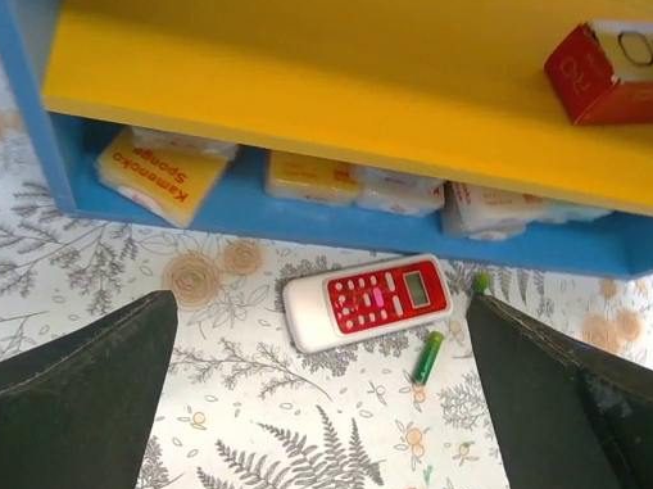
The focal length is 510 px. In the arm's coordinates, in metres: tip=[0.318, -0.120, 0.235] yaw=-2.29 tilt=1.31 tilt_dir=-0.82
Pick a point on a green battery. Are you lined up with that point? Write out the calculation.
Green battery: pixel (432, 344)
Going straight down, the gripper lands at: (212, 391)
Offset right in the image ≈ 0.164 m
Offset up in the image ≈ 0.042 m
Image right, in the arm's axes = (cos(yaw), sin(yaw)) = (cos(-2.29), sin(-2.29)) = (-0.659, -0.752)
Image up, in the arm's axes = (-sin(yaw), cos(yaw)) = (0.752, -0.659)
Move = offset right × image right + offset up × image up = 0.164 × (-0.659, -0.752) + 0.042 × (0.752, -0.659) = (-0.076, -0.151) m
Target = tip + move = (0.318, -0.120) + (-0.076, -0.151) = (0.242, -0.271) m
Distance to move = √((-0.076)² + (-0.151)²) = 0.169 m
Lined up (within 0.02 m)? 0.169 ≥ 0.02, so no
